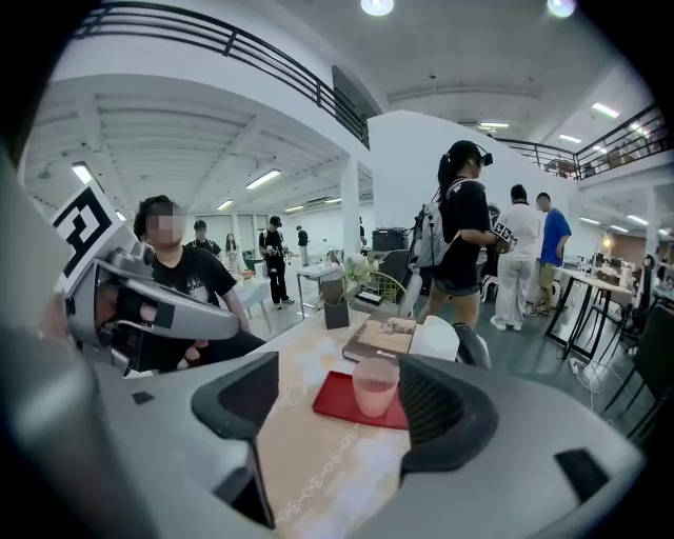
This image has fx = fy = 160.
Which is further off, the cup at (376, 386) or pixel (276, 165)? pixel (276, 165)
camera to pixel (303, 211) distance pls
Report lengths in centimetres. 512.1
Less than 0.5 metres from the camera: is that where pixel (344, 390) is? yep
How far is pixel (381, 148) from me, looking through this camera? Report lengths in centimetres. 272.9
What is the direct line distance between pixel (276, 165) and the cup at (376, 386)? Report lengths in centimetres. 366.2
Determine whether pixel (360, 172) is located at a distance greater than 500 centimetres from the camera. nope
